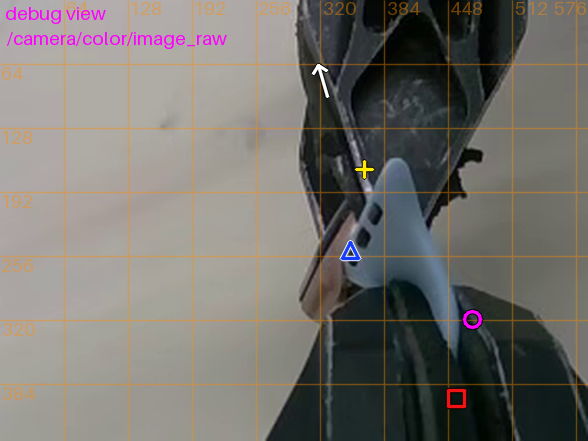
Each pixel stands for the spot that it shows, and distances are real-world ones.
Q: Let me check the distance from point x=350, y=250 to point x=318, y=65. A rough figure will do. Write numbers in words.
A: one inch
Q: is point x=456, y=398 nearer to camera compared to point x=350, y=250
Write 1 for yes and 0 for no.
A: 1
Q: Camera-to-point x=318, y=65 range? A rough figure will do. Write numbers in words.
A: four inches
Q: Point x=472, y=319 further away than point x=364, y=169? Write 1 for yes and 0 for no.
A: 0
